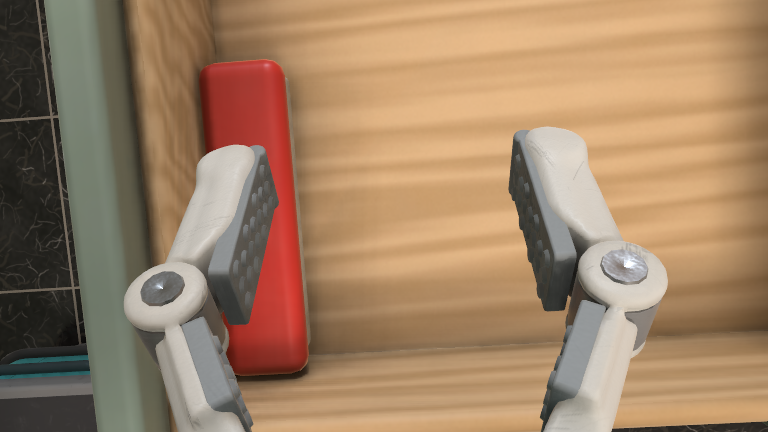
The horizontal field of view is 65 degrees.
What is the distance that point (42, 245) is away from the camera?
109.6 centimetres

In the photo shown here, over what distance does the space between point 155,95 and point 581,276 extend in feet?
0.63

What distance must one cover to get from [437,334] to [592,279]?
23.6 cm

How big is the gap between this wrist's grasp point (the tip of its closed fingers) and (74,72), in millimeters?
147

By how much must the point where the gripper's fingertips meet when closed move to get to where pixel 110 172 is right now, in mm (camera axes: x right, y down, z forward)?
(-99, -10, 94)

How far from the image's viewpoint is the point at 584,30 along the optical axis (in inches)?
11.81

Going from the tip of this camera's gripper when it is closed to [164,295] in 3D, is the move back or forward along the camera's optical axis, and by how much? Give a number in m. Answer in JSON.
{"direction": "back", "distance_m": 0.028}

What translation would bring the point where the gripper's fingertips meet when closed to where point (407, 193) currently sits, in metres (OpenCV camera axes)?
(0.011, -0.006, 0.192)

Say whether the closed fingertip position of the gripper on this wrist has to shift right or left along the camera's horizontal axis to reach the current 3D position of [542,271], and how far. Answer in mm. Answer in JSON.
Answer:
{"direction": "right", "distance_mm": 25}

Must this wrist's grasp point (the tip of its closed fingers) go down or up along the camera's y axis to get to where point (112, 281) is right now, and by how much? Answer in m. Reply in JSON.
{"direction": "down", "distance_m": 0.029}

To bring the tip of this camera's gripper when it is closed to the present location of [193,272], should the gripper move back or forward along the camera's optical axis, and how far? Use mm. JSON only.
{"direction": "back", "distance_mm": 24}

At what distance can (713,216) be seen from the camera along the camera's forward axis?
30.7 cm

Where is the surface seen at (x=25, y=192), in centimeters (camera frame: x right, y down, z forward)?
(-64.7, -4.2, 108.7)

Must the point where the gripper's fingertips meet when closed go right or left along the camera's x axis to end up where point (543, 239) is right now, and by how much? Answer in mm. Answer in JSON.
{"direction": "right", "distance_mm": 25}

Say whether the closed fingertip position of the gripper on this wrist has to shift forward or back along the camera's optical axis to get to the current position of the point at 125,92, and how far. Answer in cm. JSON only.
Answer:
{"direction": "forward", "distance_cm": 10.8}

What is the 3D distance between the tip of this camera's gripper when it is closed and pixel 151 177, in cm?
14.6

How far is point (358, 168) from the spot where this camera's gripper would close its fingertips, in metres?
0.19

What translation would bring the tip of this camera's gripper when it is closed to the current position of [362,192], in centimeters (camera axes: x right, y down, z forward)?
(-1.3, -0.7, 19.3)

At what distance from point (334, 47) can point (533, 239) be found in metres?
0.22

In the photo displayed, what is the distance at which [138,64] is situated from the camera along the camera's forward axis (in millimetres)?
229
